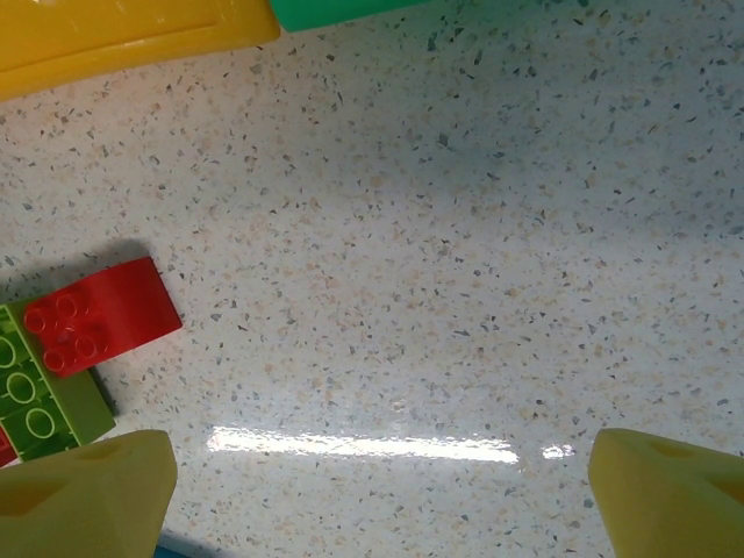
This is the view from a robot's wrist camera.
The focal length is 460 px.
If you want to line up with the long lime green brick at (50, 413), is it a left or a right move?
left
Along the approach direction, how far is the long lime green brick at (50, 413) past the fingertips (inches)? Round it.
3
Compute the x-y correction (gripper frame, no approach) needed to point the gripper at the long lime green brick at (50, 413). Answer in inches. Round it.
5 to the left, 2 down
